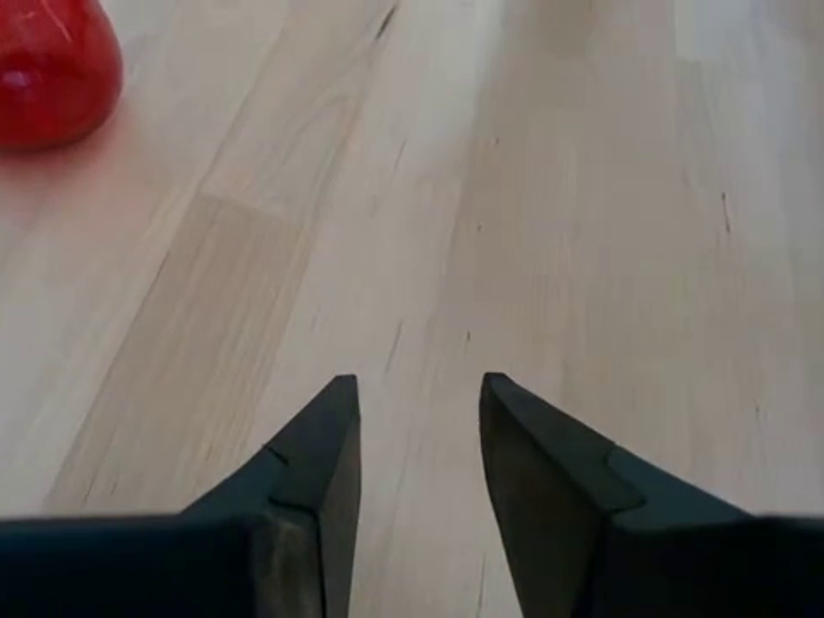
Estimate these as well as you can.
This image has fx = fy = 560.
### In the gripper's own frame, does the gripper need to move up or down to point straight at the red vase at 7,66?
up

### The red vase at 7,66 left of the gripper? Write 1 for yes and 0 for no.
1

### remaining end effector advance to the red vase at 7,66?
approx. 3.8 inches

